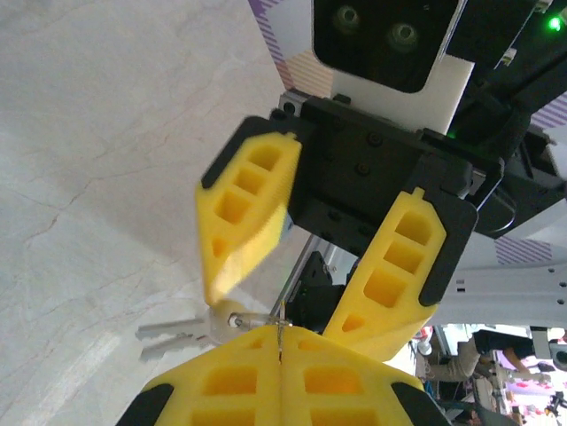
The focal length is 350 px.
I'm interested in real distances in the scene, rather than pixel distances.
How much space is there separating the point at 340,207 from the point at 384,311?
0.227ft

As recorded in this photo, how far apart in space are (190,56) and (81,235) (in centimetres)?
25.1

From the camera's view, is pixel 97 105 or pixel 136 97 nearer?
pixel 97 105

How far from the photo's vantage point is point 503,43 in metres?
0.10

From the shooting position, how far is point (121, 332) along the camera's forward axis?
274mm

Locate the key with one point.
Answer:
[282,325]

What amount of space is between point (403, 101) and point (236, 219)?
8.3cm

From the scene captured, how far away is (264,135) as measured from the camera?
0.13 metres

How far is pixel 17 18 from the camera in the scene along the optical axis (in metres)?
0.25

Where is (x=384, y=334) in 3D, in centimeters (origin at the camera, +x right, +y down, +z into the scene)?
(3.1, 3.5, 10.0)

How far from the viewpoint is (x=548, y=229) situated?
0.23 metres

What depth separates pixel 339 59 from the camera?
0.398 ft

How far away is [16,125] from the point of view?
0.24 meters

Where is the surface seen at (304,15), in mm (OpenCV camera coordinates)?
(45, -343, 596)

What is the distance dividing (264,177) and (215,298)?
1.78 inches

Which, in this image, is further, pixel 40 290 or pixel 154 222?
pixel 154 222

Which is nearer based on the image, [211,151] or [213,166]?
[213,166]

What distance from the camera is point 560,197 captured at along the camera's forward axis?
213 millimetres
